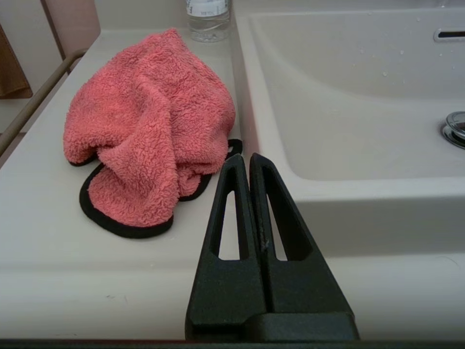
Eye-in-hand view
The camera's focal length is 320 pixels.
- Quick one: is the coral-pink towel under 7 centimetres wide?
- no
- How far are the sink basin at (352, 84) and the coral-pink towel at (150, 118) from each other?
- 36.6 centimetres
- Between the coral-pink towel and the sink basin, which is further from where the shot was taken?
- the sink basin
